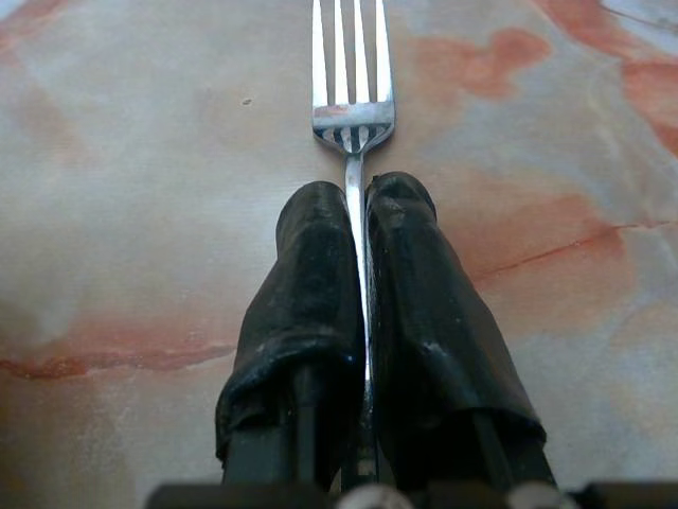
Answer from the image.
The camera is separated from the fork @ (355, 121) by 127 mm.
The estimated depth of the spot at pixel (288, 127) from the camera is 121 mm.
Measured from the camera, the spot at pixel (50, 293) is 96 mm away.
